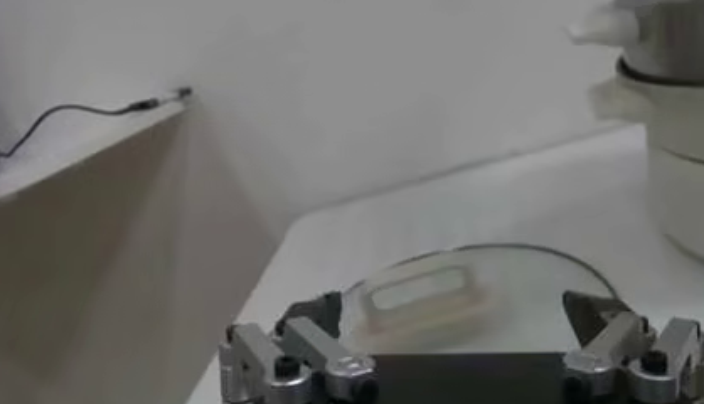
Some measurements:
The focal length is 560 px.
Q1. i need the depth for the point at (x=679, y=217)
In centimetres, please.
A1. 39.7 centimetres.

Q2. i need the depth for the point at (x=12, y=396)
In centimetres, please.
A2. 108.6 centimetres.

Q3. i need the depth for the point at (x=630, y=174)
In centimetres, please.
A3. 58.4 centimetres.

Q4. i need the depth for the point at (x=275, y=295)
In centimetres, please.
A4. 61.4 centimetres.

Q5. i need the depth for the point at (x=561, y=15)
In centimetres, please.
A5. 69.1 centimetres.

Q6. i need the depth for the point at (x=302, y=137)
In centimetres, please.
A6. 81.7 centimetres.

